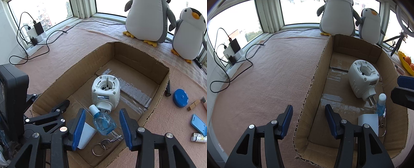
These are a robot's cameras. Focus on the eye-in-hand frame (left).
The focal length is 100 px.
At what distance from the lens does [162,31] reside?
10.69 inches

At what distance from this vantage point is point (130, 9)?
29.3cm

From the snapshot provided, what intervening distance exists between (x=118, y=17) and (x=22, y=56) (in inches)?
22.01

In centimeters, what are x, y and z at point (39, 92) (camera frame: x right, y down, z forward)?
(-19.1, 2.6, 24.5)

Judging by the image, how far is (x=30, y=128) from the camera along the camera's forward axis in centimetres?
9.9

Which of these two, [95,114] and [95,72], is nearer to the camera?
[95,114]

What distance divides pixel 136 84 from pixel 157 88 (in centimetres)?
5.6

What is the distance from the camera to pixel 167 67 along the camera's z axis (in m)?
0.17

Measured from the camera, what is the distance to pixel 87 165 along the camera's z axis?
0.430ft

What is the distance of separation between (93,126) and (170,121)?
0.18m

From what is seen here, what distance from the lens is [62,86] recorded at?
19.9 centimetres

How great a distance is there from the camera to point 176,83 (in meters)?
0.23

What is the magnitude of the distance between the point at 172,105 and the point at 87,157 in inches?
8.91

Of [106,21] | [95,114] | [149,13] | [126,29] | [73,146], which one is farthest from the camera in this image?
[106,21]

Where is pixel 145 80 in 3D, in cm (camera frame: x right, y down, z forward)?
(10.8, -1.0, 23.2)

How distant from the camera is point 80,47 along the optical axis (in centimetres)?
34.0

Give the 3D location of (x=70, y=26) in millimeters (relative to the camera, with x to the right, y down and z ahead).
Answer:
(-189, -335, 474)

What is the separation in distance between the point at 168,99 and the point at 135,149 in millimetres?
196

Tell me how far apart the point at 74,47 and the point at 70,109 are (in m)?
0.24

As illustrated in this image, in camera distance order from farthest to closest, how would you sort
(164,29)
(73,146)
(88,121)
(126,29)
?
(126,29) → (164,29) → (88,121) → (73,146)

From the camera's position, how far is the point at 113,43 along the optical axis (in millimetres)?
242

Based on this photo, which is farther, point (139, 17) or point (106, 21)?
point (106, 21)

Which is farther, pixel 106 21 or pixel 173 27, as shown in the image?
pixel 106 21
